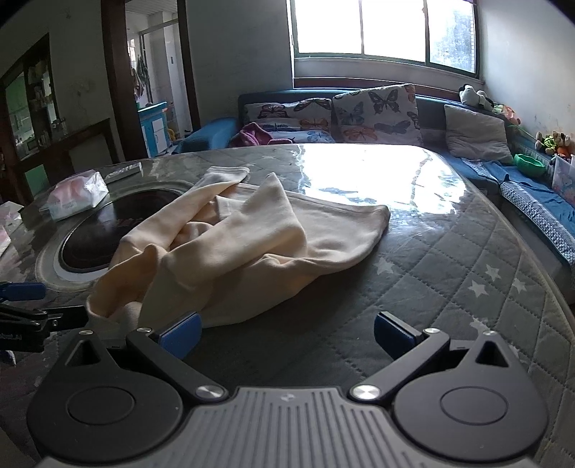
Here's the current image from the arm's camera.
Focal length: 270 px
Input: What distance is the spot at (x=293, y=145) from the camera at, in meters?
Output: 0.594 meters
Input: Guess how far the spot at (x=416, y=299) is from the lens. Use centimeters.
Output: 21.5 centimeters
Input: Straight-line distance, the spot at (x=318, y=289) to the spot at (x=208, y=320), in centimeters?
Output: 9.8 centimeters
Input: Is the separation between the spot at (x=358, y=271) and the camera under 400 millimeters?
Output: yes
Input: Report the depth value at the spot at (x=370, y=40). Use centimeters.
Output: 197.4 centimeters
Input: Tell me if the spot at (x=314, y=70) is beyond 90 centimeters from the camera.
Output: yes
